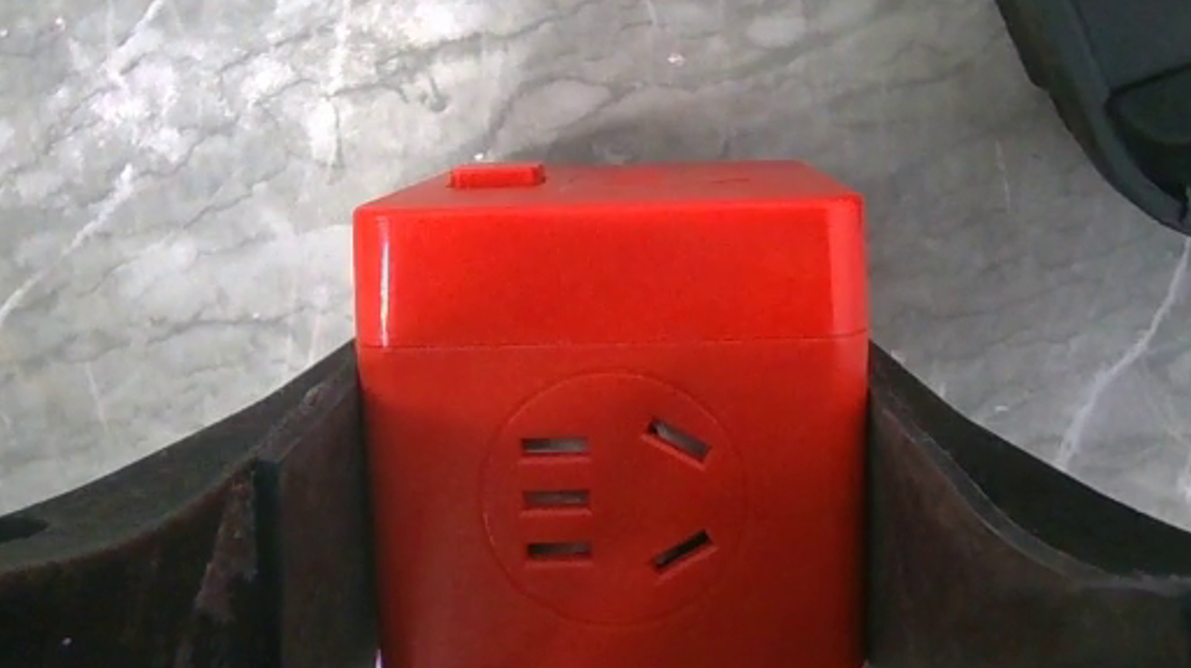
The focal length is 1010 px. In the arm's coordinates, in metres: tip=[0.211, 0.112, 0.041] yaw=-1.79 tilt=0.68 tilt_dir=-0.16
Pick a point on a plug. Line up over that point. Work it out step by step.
Plug: at (611, 284)
Going straight down, the gripper lands at: (629, 351)
Offset right in the image: about 0.002 m
Offset up in the image: about 0.020 m
Image right, in the arm's axes = (cos(yaw), sin(yaw)) = (cos(-1.79), sin(-1.79)) = (-0.217, -0.976)
Image up, in the arm's axes = (-sin(yaw), cos(yaw)) = (0.976, -0.217)
Move = offset right * image right + offset up * image up = 0.002 * (-0.217, -0.976) + 0.020 * (0.976, -0.217) = (0.019, -0.006) m
New position = tip + move = (0.211, 0.112) + (0.019, -0.006) = (0.230, 0.106) m
Length of the move = sqrt(0.019^2 + (-0.006)^2) = 0.01992 m
Lined up to begin with (within 0.02 m)? 0.01992 < 0.02, so yes
